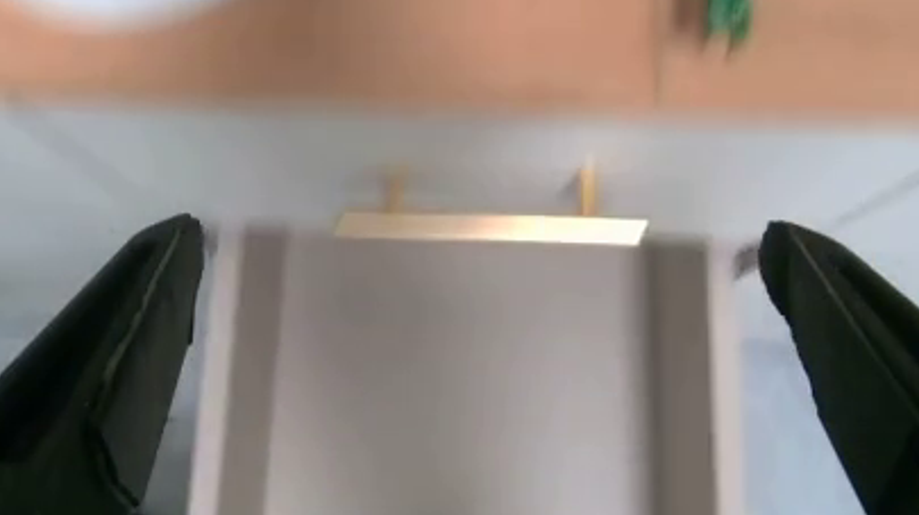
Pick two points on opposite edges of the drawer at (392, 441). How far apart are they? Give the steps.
Actual span: about 37.7 cm
Endpoints: (195, 440), (740, 444)
Span in pixels = sqrt((740 - 195)^2 + (444 - 440)^2) = 545 px
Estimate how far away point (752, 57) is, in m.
0.236
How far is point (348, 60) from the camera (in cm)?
23.8
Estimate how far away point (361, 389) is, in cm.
62.5
